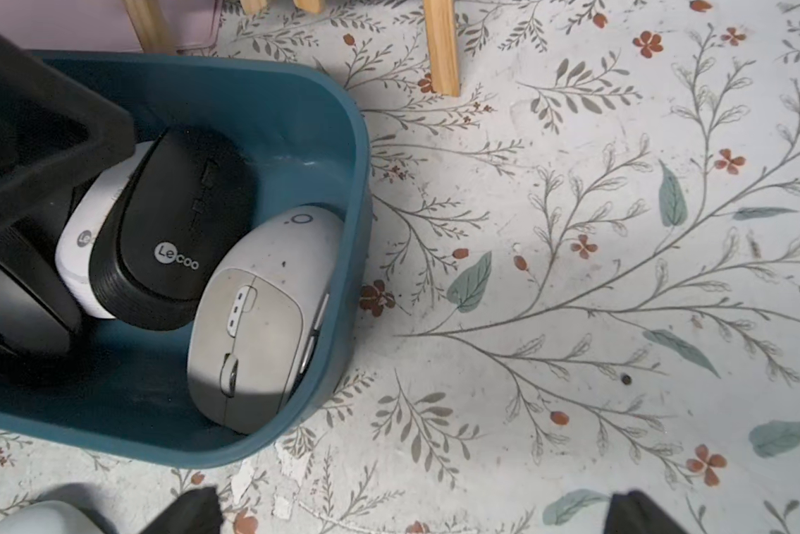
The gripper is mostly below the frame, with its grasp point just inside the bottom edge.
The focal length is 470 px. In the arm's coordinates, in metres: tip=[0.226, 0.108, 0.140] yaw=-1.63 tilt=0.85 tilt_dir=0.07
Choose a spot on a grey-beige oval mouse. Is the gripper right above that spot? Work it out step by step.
Grey-beige oval mouse: pixel (261, 307)
Going straight down, the gripper lands at: (460, 479)
Offset right in the picture ≈ -0.084 m
Offset up in the picture ≈ 0.065 m
Picture right, in the arm's axes = (cos(yaw), sin(yaw)) = (cos(-1.63), sin(-1.63)) = (-0.059, -0.998)
Picture up, in the arm's axes = (-sin(yaw), cos(yaw)) = (0.998, -0.059)
Move = offset right × picture right + offset up × picture up = -0.084 × (-0.059, -0.998) + 0.065 × (0.998, -0.059) = (0.070, 0.080) m
New position = tip + move = (0.226, 0.108) + (0.070, 0.080) = (0.296, 0.188) m
Distance to move = √(0.070² + 0.080²) = 0.106 m
Lined up (within 0.02 m)? 0.106 ≥ 0.02, so no
